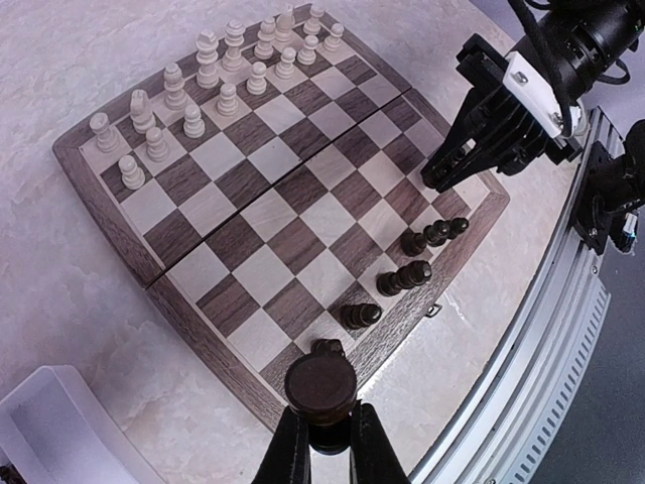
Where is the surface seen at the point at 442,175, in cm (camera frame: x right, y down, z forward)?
(8.6, -4.8, 24.4)

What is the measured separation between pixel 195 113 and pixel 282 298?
13.8cm

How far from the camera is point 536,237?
338 millimetres

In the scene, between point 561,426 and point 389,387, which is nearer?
point 389,387

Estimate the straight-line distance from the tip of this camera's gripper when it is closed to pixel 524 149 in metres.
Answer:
0.13

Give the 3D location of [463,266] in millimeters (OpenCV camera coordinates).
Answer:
(113, 20, 273)

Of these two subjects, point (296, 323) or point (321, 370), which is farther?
point (296, 323)

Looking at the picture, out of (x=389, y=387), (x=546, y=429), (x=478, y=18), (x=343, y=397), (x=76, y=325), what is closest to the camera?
(x=343, y=397)

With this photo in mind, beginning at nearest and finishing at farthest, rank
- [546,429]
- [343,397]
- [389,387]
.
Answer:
[343,397] → [389,387] → [546,429]

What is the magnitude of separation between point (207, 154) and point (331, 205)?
0.319 ft

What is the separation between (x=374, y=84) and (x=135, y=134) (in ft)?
0.68

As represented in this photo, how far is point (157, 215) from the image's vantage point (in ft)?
0.73

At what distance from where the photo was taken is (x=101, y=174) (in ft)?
0.71

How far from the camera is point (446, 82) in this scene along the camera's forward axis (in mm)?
366

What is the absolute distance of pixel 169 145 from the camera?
237 mm

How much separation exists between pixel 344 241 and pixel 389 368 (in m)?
0.10

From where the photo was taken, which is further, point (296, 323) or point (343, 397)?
point (296, 323)

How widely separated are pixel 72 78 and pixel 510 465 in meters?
0.55

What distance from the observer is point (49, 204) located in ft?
0.73

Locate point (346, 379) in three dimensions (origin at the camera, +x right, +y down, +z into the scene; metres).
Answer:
(0.005, 0.030, 0.073)

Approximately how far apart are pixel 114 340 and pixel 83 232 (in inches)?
3.34

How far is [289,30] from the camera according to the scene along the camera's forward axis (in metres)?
0.28

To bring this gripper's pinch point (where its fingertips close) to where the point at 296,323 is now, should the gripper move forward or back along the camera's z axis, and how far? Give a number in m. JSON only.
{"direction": "forward", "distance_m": 0.133}

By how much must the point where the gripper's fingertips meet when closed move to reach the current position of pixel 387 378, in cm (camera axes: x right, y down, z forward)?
(4.8, 5.4, 16.4)

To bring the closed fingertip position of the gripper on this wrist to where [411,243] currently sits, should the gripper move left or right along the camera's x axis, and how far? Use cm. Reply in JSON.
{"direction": "right", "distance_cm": 6.2}

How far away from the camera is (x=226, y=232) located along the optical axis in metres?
0.23

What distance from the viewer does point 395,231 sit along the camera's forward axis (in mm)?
264
